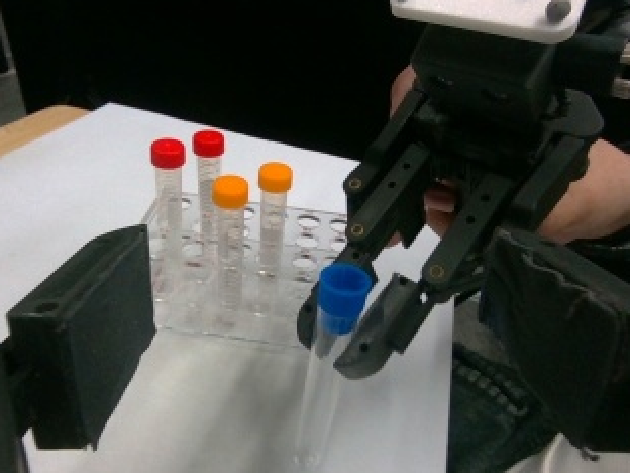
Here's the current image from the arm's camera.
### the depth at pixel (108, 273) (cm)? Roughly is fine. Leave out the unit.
8

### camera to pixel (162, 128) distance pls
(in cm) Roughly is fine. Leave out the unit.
57

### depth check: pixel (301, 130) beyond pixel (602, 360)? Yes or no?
Yes.

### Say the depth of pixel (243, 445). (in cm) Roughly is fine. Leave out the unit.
25

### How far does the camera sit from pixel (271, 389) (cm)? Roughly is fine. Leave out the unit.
28

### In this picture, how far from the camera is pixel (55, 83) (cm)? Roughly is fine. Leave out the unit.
132

